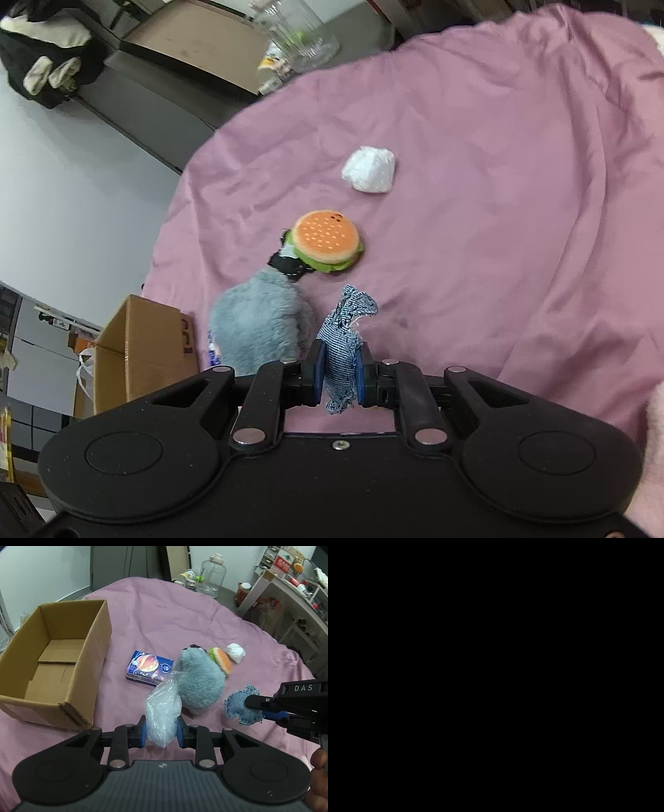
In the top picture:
> I'd like the distance from the camera to the burger plush at pixel (325, 240). Measure in centimeters.
24.6cm
> So how far is the white wad at pixel (369, 170) from the burger plush at pixel (325, 240) in centimeters?
7.5cm
> Tell me the width of the burger plush at pixel (325, 240) in the real world. Measure in centimeters.
6.1cm
> What is the distance between the camera and the white wad at pixel (369, 170) in centimeters?
25.9cm
